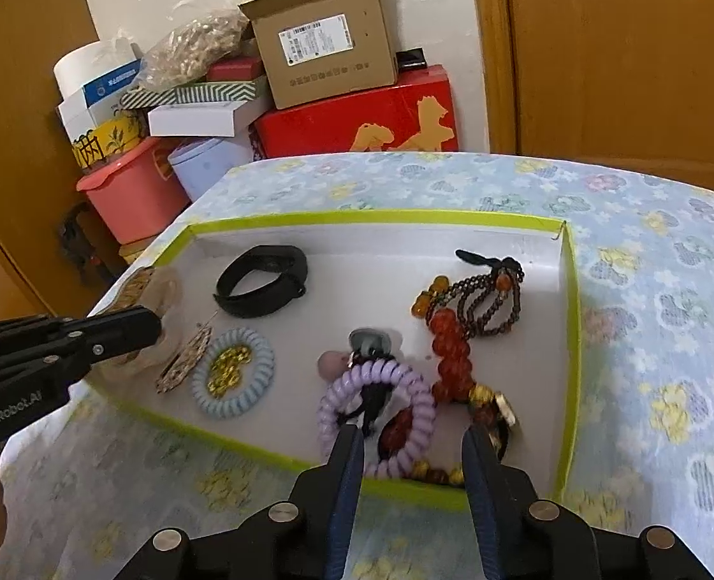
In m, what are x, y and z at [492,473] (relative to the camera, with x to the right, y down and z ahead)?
(0.032, 0.044, 0.083)

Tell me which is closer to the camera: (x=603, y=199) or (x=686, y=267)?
(x=686, y=267)

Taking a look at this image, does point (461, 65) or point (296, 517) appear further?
point (461, 65)

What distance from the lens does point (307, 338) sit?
0.704 feet

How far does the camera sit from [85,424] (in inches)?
8.60

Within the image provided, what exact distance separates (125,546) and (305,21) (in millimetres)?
781

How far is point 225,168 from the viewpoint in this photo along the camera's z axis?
2.417ft

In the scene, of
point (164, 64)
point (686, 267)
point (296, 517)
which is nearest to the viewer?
point (296, 517)

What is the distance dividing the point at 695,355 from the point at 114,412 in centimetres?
34.5

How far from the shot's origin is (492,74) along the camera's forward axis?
75.1cm

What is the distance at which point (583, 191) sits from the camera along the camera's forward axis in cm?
25.7

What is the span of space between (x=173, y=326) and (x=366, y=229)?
145 millimetres

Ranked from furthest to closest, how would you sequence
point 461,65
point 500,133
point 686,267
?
point 500,133 → point 461,65 → point 686,267

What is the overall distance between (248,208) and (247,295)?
0.163 meters

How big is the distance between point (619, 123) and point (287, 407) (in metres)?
0.973

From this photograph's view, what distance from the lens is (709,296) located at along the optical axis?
0.160 metres

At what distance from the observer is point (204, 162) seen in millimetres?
715

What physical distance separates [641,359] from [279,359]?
0.188 metres

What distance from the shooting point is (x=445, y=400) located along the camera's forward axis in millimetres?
153

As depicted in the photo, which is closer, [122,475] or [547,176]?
[122,475]

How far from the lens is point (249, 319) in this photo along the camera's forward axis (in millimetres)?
240

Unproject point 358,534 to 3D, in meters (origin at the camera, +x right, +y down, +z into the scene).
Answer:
(-0.002, 0.095, 0.132)

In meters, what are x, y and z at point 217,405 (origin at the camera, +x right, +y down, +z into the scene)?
(-0.076, 0.059, 0.193)
